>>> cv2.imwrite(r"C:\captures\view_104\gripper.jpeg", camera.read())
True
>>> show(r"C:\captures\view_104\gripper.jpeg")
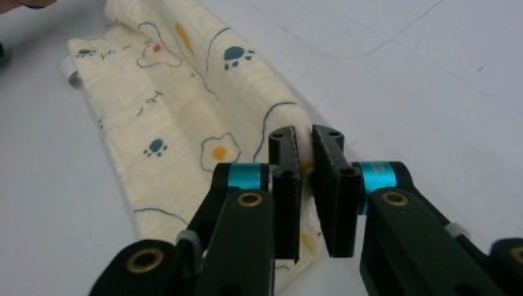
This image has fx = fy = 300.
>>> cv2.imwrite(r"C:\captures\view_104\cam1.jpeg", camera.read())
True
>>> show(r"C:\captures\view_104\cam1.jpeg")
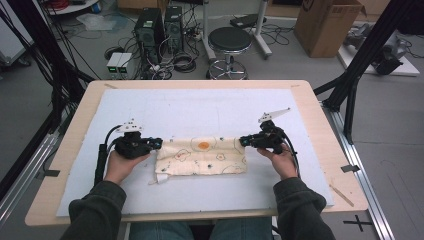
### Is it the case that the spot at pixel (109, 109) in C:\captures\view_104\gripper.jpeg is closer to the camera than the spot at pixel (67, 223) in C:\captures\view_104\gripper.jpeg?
no

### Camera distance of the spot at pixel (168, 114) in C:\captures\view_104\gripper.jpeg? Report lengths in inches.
8.4 inches

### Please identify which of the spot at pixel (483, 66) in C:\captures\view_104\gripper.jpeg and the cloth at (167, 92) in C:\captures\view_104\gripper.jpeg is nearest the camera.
the spot at pixel (483, 66) in C:\captures\view_104\gripper.jpeg

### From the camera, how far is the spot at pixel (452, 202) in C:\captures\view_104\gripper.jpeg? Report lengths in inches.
5.3 inches

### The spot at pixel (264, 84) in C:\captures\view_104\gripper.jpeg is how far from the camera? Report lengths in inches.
5.6 inches

